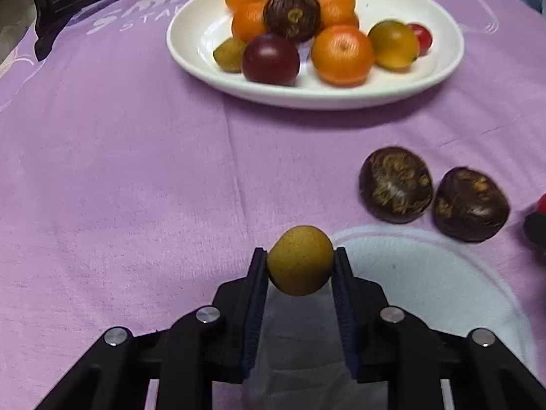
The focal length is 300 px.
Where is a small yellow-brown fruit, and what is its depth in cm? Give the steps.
Location: (301, 258)
Opposite edges: (267, 260), (333, 260)
Apparent size = 333 - 267 = 66 px
Actual size ≈ 2.4 cm
Distance from the camera = focal length · actual size / apparent size = 300 · 2.4 / 66 = 10.9 cm
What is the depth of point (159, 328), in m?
0.127
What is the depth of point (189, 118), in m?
0.200
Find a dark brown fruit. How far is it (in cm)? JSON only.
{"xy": [471, 208], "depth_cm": 13.8}
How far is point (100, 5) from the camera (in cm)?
34.5
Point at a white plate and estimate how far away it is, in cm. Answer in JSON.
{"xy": [199, 27], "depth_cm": 24.8}
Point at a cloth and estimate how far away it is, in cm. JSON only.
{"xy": [106, 186], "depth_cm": 17.0}
